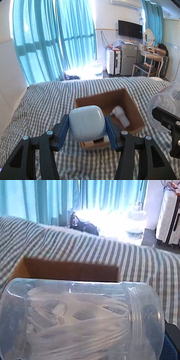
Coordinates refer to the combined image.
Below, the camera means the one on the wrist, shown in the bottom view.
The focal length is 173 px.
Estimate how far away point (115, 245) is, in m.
0.58
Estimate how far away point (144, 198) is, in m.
2.07
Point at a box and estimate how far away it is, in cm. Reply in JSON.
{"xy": [65, 270], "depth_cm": 37.6}
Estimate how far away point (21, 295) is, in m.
0.09
